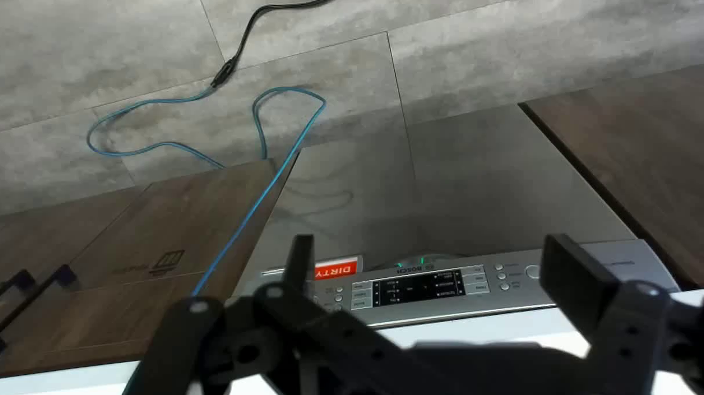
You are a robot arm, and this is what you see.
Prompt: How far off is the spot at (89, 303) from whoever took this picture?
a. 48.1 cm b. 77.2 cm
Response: b.

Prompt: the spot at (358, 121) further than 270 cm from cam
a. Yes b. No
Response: b.

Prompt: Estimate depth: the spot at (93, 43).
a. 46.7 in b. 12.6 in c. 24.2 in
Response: a.

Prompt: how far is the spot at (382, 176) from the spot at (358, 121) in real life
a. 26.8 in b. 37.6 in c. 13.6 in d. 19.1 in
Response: c.

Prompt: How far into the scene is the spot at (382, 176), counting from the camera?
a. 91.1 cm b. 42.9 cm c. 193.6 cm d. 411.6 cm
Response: a.

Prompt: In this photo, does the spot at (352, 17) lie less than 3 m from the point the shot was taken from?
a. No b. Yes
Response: b.

